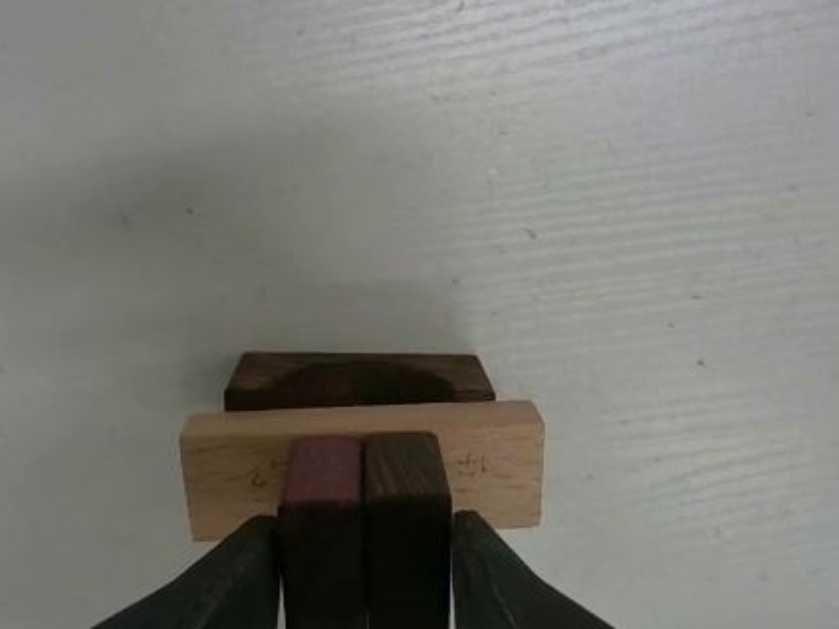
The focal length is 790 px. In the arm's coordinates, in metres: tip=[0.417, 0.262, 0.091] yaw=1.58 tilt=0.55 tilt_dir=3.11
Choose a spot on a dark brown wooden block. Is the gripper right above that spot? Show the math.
Dark brown wooden block: at (403, 473)
Spot straight below the gripper: (365, 529)
Error right in the picture ~ 0.007 m
Error up in the picture ~ 0.013 m
Picture right, in the arm's axes = (cos(yaw), sin(yaw)) = (cos(1.58), sin(1.58)) = (-0.009, 1.000)
Picture up, in the arm's axes = (-sin(yaw), cos(yaw)) = (-1.000, -0.009)
Move = error right * picture right + error up * picture up = 0.007 * (-0.009, 1.000) + 0.013 * (-1.000, -0.009) = (-0.013, 0.007) m
New position = tip + move = (0.417, 0.262) + (-0.013, 0.007) = (0.404, 0.269) m
Length of the move = sqrt((-0.013)**2 + 0.007**2) = 0.015 m
Lined up (within 0.02 m)? 0.015 < 0.02, so yes
